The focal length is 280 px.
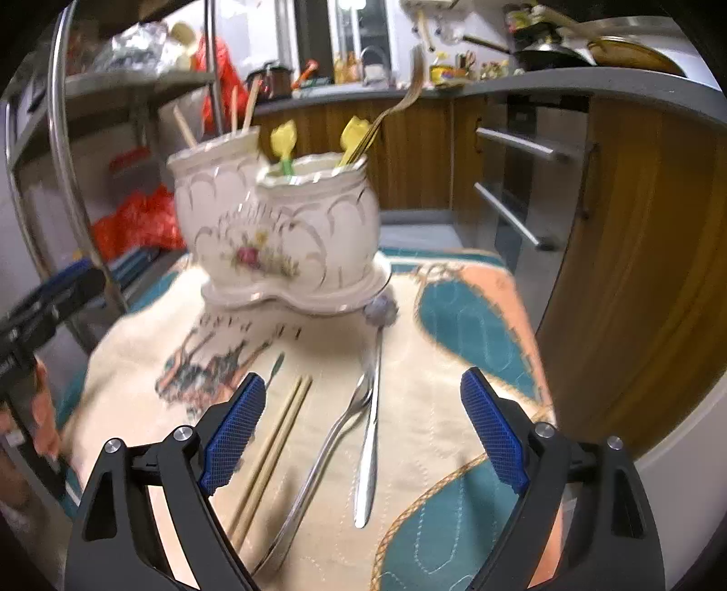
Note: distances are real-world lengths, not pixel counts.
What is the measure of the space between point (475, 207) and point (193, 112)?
3.705ft

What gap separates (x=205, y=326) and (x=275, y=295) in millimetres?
81

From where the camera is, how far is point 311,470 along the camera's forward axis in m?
0.131

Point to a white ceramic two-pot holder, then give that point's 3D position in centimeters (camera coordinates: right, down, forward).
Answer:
[282, 227], at (-5.3, -4.7, 17.3)

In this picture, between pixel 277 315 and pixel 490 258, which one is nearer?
pixel 277 315

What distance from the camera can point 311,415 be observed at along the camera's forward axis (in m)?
0.161

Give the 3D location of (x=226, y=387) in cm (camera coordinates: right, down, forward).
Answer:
(-9.9, 6.3, 17.9)

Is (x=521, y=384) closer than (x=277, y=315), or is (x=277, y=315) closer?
(x=521, y=384)

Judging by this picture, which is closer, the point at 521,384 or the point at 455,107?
the point at 521,384

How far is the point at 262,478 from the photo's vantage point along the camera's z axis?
0.416ft

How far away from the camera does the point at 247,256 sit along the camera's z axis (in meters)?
0.200

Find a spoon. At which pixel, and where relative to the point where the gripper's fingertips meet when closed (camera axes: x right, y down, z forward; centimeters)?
(373, 409), offset (0.5, 3.0, 3.2)

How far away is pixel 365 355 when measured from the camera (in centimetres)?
19.8

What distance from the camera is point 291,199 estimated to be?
0.536 feet

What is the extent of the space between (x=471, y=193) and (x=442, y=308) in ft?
3.483

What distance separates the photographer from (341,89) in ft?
4.865

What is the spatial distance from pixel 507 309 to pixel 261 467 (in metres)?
0.218

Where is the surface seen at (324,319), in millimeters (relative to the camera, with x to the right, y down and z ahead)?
(-32, 16, 230)

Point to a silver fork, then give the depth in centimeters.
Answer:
(320,458), 13.7 centimeters

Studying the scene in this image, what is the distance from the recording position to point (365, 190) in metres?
0.184
